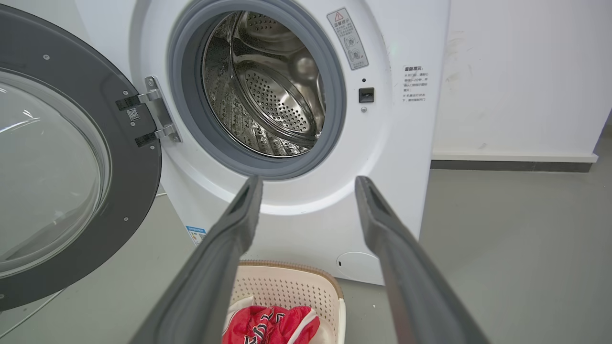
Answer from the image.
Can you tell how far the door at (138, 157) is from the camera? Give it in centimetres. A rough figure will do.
Around 46 centimetres.

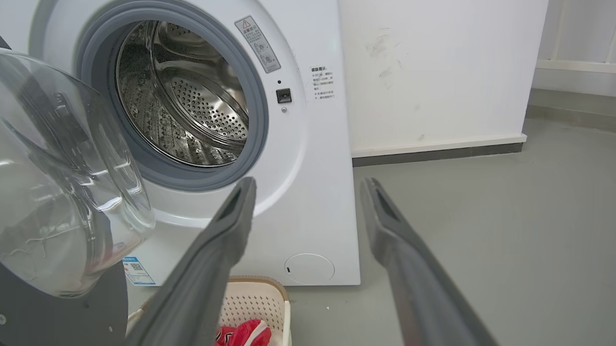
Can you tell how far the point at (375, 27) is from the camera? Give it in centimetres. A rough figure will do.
Around 86 centimetres.

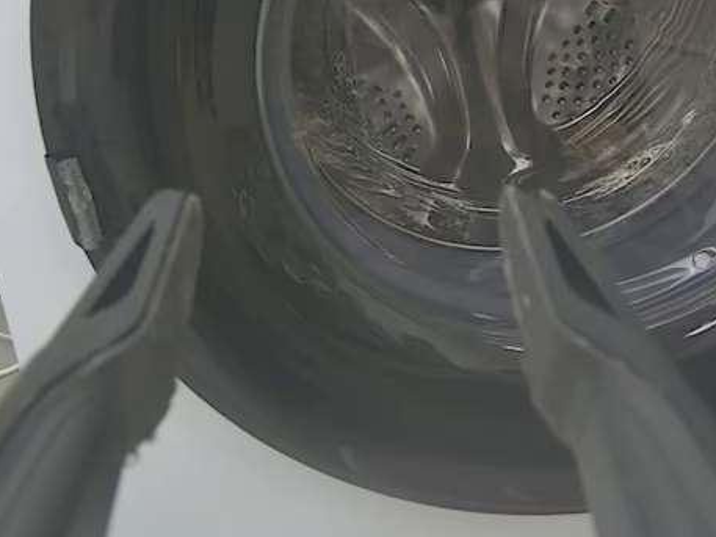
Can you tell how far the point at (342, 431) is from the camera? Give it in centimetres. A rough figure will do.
Around 44 centimetres.

